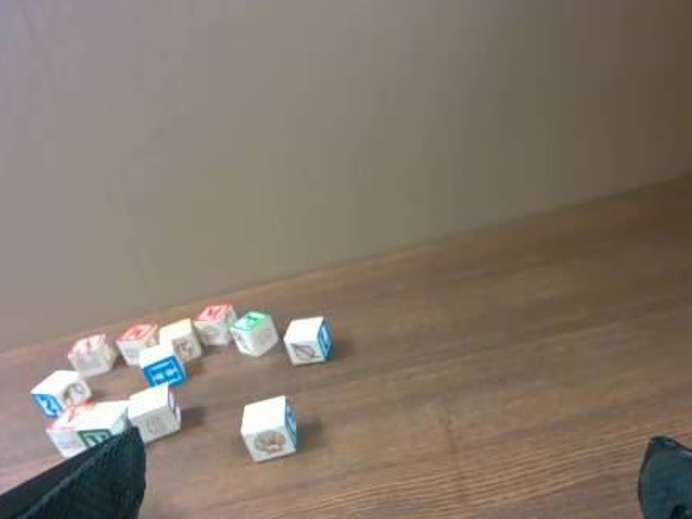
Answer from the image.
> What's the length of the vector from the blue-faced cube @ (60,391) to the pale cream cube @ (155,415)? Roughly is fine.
13 cm
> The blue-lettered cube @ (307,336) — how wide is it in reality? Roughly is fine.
4 cm
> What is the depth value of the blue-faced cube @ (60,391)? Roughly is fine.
45 cm
